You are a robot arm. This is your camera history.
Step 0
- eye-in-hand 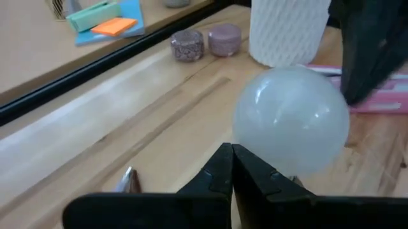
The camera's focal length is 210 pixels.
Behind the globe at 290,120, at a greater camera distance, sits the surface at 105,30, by 356 millimeters.
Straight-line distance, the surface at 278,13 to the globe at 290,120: 248 millimeters.
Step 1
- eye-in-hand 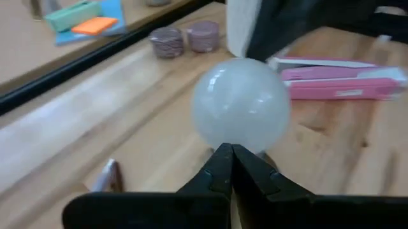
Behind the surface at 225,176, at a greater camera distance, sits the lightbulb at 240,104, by 39 millimeters.
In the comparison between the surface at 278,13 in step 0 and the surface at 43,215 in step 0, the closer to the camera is the surface at 43,215 in step 0.
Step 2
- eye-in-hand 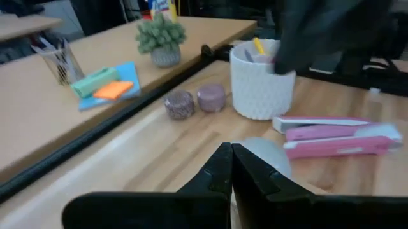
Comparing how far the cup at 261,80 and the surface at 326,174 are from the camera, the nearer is the surface at 326,174.
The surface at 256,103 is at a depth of 380 millimeters.
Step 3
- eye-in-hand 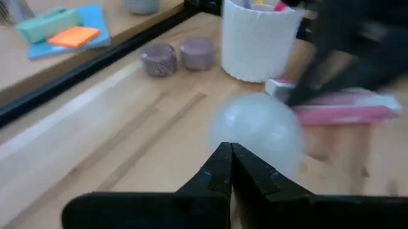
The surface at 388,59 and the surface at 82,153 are 309 millimeters apart.
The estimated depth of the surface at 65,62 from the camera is 384 millimeters.
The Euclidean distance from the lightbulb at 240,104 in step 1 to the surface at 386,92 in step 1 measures 282 millimeters.
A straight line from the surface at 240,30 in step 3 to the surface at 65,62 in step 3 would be 326 millimeters long.
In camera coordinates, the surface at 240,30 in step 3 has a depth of 293 millimeters.
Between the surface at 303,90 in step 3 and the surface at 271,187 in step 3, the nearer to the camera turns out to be the surface at 271,187 in step 3.
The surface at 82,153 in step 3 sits 261 millimeters from the camera.
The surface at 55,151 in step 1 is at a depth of 261 millimeters.
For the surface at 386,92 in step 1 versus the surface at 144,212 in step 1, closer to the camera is the surface at 144,212 in step 1.
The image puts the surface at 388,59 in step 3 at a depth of 117 millimeters.
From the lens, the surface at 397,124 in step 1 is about 263 millimeters away.
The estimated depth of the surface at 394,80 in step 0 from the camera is 267 millimeters.
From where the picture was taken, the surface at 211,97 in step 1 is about 111 millimeters away.
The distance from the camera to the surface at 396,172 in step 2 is 287 millimeters.
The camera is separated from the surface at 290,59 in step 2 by 126 millimeters.
